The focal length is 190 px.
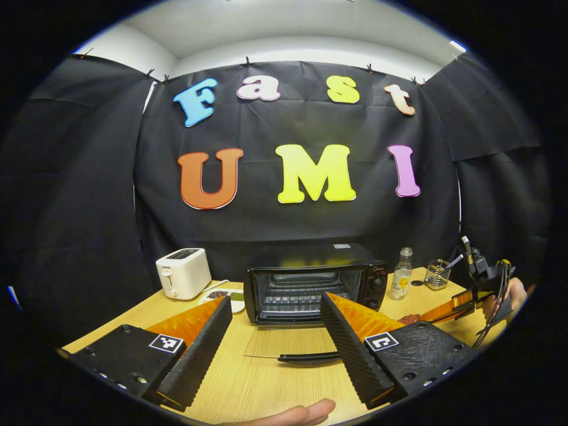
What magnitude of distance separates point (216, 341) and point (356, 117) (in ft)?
3.359

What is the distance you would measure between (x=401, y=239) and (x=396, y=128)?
61.3 centimetres

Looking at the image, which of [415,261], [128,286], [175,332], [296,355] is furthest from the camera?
[415,261]

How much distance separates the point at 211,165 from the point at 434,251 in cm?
120.5

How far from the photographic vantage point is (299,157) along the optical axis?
78.0 cm

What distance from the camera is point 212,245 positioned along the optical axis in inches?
29.57

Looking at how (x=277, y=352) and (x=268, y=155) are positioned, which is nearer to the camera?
(x=277, y=352)

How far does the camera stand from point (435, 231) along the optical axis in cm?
74.1

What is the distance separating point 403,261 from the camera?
1.447ft

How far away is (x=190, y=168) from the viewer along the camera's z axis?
2.447 ft

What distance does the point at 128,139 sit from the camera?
581mm

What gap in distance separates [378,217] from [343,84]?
2.742 ft

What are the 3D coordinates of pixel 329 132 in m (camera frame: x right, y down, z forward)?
(0.212, -0.424, 0.787)

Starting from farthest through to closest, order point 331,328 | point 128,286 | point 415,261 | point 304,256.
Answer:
point 415,261, point 128,286, point 304,256, point 331,328

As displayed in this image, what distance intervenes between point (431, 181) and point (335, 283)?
2.430ft

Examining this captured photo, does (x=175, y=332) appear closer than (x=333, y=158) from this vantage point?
Yes

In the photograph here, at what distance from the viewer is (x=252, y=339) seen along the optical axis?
1.124ft

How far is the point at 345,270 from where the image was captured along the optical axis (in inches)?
14.50

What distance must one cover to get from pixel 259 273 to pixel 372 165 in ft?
2.322

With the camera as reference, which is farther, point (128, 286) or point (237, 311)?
point (128, 286)

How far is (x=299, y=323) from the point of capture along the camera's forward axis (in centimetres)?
38.7

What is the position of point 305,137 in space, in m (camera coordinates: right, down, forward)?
(0.100, -0.386, 0.788)

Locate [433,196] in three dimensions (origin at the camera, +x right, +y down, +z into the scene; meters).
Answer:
(0.753, -0.097, 0.730)
